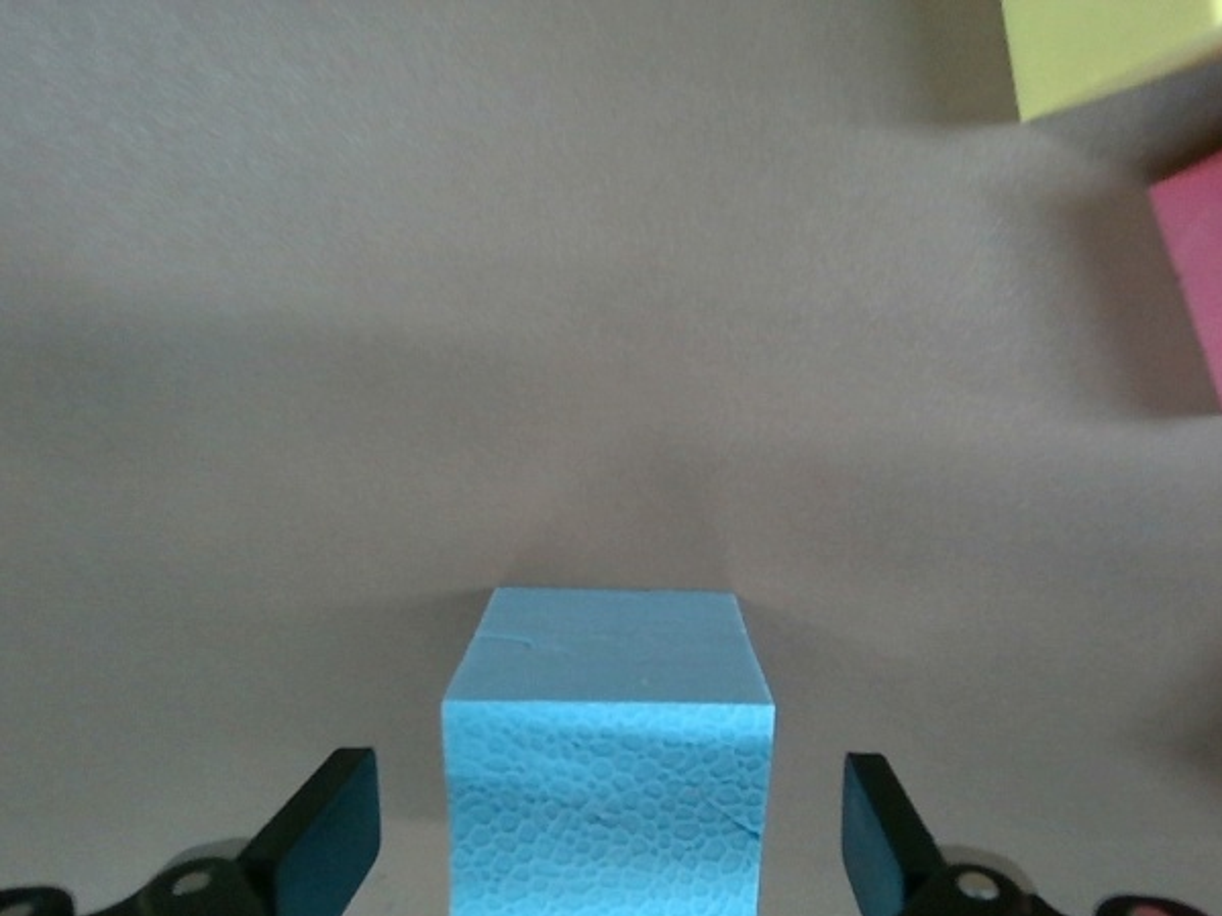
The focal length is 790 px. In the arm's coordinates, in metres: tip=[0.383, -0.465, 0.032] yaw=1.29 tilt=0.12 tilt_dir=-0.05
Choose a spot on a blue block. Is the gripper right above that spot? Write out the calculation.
Blue block: pixel (611, 796)
Where the gripper would land: (609, 797)
Offset right in the picture: about 0.001 m
Offset up in the picture: about 0.015 m
Picture right, in the arm's axes = (cos(yaw), sin(yaw)) = (cos(1.29), sin(1.29)) = (0.277, 0.961)
Picture up, in the arm's axes = (-sin(yaw), cos(yaw)) = (-0.961, 0.277)
Move = offset right * picture right + offset up * picture up = 0.001 * (0.277, 0.961) + 0.015 * (-0.961, 0.277) = (-0.014, 0.005) m
Target = tip + move = (0.383, -0.465) + (-0.014, 0.005) = (0.369, -0.460) m
Distance to move = sqrt((-0.014)^2 + 0.005^2) = 0.015 m
Lined up (within 0.02 m)? 0.015 < 0.02, so yes
